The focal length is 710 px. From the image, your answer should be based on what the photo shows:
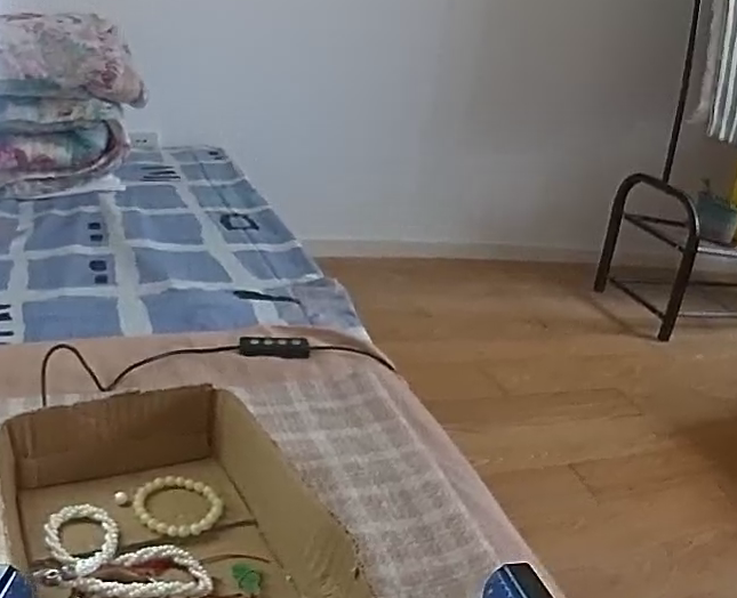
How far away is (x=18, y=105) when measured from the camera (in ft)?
3.446

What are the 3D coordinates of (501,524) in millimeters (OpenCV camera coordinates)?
(104, 168, 511)

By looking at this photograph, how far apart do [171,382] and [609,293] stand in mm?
1643

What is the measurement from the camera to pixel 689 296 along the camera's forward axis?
204.2cm

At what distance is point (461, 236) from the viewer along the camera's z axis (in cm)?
204.7

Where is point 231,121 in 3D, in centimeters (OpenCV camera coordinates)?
(-32.8, -44.5, 168.6)

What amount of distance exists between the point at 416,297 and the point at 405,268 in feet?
0.646

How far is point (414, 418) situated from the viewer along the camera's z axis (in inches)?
24.37

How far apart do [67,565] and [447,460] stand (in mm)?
312

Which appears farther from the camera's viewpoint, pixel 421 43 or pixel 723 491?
pixel 421 43

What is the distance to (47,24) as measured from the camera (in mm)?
1045

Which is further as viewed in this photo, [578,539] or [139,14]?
[139,14]

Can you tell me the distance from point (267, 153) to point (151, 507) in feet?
4.636

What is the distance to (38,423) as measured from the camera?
43.3 centimetres

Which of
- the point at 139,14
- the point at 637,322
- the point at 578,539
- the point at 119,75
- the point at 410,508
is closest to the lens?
the point at 410,508

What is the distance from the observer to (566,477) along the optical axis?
1.129m

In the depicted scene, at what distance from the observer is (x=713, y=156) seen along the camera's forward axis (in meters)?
1.962

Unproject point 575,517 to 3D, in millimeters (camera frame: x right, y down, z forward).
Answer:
(332, 330, 1032)

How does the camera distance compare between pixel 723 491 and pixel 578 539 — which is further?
pixel 723 491

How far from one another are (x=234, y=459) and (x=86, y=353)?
240mm

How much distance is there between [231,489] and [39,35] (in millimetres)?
917

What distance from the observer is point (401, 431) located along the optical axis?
57.3 cm

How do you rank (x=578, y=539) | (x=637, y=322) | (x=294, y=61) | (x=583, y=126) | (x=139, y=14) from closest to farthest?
(x=578, y=539) → (x=139, y=14) → (x=294, y=61) → (x=637, y=322) → (x=583, y=126)
